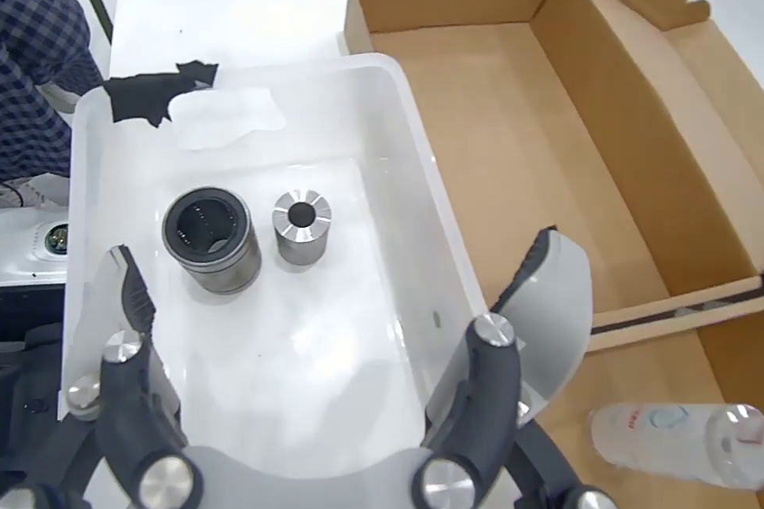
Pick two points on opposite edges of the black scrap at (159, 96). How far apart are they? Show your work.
Actual size ≈ 6.3 cm
Edge pixels: (111, 107), (211, 86)
Apparent size = √((211 − 111)² + (107 − 86)²) = 102 px
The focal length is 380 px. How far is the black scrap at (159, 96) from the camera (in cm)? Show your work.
Depth = focal length × actual size ÷ apparent size = 380 × 6.3 ÷ 102 = 23.5 cm
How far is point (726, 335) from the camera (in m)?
0.244
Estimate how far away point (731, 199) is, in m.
0.245
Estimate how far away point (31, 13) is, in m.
0.493
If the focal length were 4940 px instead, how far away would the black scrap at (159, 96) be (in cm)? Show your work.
Depth = focal length × actual size ÷ apparent size = 4940 × 6.3 ÷ 102 = 305.1 cm
